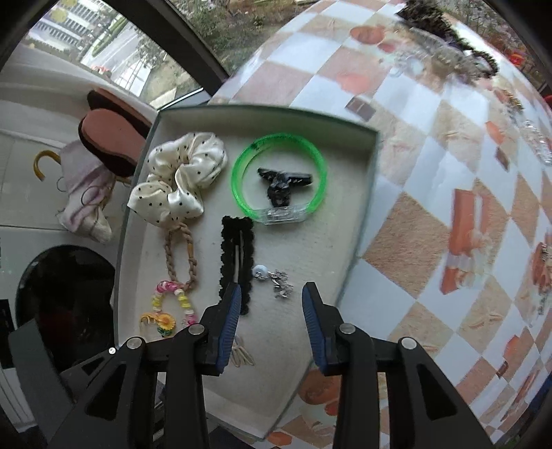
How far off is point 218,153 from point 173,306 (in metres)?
0.16

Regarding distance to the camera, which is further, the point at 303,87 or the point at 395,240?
the point at 303,87

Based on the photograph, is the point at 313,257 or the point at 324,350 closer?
the point at 324,350

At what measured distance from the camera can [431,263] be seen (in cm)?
13.7

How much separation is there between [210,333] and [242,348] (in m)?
0.12

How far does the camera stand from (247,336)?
17.4 centimetres

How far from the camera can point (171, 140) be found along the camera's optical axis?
19.8cm

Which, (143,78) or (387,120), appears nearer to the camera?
(387,120)

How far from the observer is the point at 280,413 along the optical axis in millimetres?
136

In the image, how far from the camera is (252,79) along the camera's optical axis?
0.18m

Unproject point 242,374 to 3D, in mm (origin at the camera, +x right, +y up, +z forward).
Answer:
(-27, -137, 175)

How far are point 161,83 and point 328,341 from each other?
7.538 ft

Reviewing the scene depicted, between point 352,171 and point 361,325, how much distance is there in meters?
0.12

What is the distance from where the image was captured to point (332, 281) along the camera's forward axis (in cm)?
15.8

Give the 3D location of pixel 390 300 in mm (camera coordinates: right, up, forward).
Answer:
(97, -52, 146)

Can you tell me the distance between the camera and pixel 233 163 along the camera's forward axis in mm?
180

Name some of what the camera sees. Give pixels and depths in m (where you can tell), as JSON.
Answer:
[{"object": "silver pearl earring", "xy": [274, 276], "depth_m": 0.168}, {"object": "shallow grey tray", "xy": [366, 193]}, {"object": "green bangle", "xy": [279, 183]}, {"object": "black snap clip", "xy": [236, 259], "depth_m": 0.172}, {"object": "checkered tablecloth", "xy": [449, 207], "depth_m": 0.133}]

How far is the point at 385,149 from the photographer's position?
0.494ft
